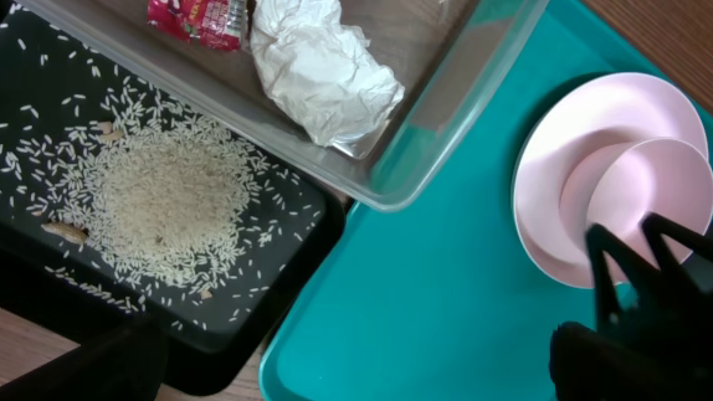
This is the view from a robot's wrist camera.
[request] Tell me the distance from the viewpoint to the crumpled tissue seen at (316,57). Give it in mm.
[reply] About 247 mm.
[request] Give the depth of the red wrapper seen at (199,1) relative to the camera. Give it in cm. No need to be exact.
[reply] It's roughly 26 cm from the lens.
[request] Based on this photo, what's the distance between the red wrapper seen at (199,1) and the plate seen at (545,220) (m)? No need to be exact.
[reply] About 0.32 m apart.
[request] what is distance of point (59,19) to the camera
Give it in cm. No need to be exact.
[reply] Roughly 19 cm.
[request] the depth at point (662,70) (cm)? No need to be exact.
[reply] It's 34 cm away.
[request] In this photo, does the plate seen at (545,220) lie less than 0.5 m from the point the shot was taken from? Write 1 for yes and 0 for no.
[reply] 1
